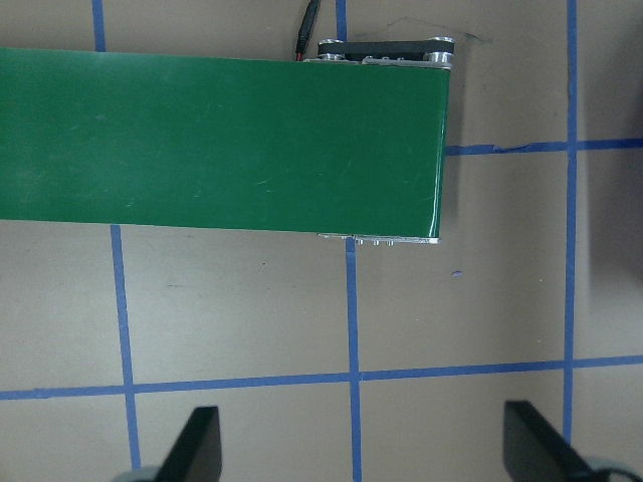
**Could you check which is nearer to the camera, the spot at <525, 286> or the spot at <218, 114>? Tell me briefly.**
It looks like the spot at <218, 114> is nearer.

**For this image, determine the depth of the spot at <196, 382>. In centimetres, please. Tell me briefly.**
It's 51.1 centimetres away.

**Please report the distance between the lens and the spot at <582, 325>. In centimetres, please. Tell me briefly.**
I'd estimate 52.0 centimetres.

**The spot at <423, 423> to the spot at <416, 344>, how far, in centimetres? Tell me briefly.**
About 9.2 centimetres apart.

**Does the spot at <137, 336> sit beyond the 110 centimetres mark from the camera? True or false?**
False.

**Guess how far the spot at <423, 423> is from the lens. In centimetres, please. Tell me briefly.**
Depth: 52.6 centimetres.

